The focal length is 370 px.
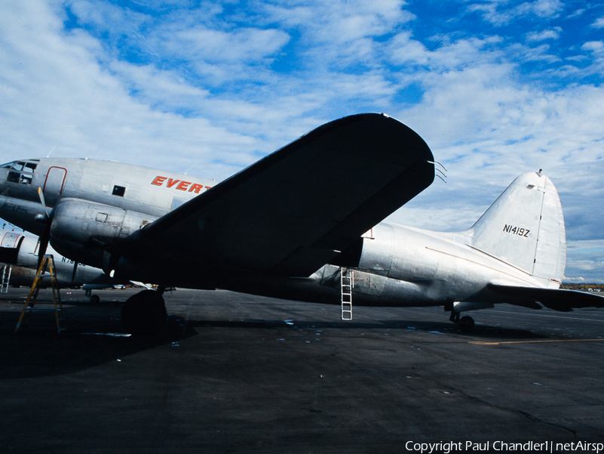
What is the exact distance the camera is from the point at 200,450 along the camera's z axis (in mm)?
2847

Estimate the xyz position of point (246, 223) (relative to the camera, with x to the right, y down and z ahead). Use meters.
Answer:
(-1.10, -0.08, 7.28)

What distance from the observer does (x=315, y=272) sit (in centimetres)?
917

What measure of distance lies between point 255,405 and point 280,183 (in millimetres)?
3599

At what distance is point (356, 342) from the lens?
8.75 meters

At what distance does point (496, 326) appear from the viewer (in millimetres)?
13647

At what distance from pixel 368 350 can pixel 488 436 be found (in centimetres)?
446

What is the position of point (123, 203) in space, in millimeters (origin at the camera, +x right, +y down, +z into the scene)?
(-4324, -567, 8843)

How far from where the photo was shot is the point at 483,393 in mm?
4806

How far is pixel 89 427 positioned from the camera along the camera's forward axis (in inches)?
126

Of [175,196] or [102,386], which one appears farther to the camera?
[175,196]

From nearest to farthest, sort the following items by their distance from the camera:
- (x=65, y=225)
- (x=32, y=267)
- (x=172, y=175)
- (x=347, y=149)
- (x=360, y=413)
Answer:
(x=360, y=413) → (x=347, y=149) → (x=65, y=225) → (x=172, y=175) → (x=32, y=267)

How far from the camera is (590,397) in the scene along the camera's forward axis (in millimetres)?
4791

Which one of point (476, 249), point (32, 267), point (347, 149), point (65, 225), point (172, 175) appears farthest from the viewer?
point (32, 267)

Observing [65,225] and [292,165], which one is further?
[65,225]

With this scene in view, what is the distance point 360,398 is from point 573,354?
623cm

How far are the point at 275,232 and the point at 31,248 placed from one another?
19501 mm

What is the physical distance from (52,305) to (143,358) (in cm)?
1448

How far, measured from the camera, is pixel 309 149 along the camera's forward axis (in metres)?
5.74

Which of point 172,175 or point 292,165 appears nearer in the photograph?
point 292,165

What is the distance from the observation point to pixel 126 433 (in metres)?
3.12

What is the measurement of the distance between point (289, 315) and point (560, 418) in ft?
41.6

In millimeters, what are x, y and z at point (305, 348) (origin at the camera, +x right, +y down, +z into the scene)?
(74, 2520, 7709)
